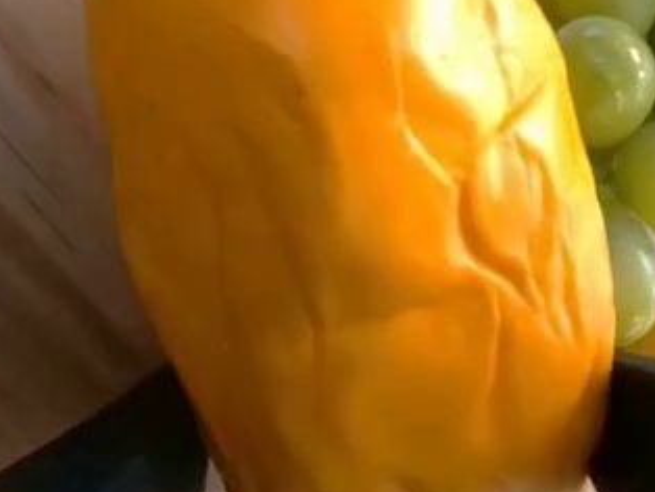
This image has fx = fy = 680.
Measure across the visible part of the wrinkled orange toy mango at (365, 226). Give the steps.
Physical size ~ 5.3 cm
Edge pixels: (129, 266), (592, 188)
Size in pixels = sqrt((592 - 129)**2 + (266 - 188)**2) = 470 px
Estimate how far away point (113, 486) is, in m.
0.066
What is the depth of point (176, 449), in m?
0.084
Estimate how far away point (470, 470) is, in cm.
7.7
